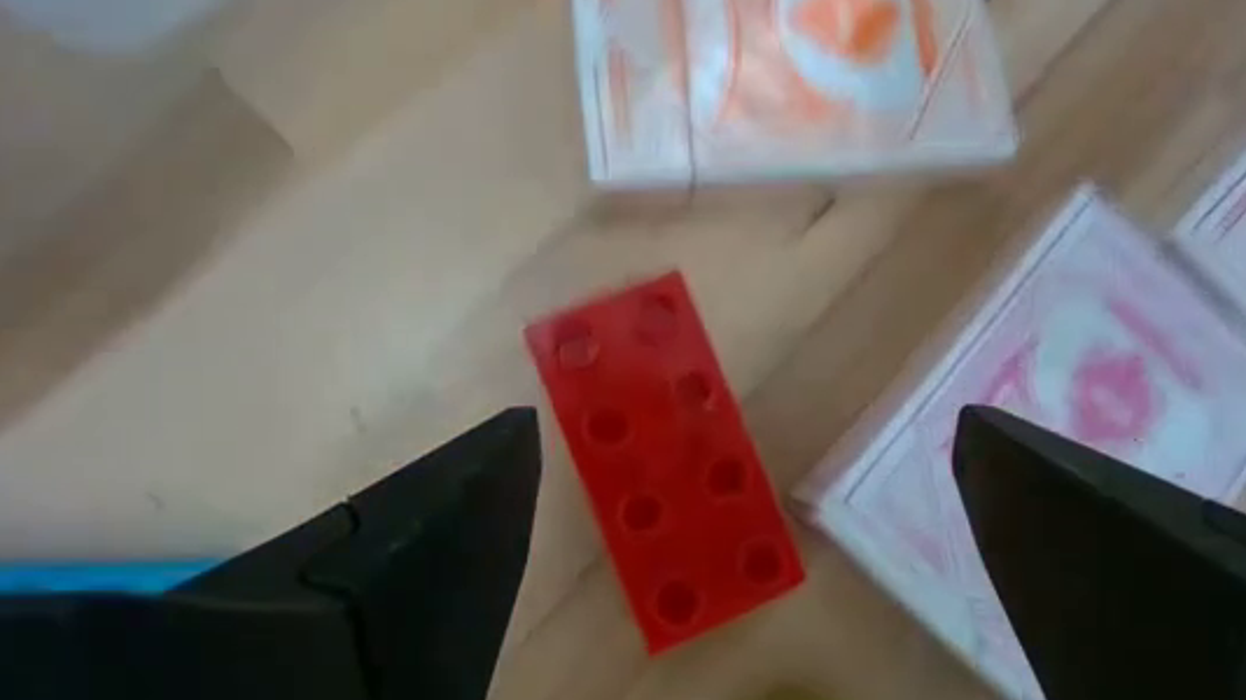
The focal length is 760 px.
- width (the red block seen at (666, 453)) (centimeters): 3.2
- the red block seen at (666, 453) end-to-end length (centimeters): 6.3
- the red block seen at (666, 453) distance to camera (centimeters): 13.8
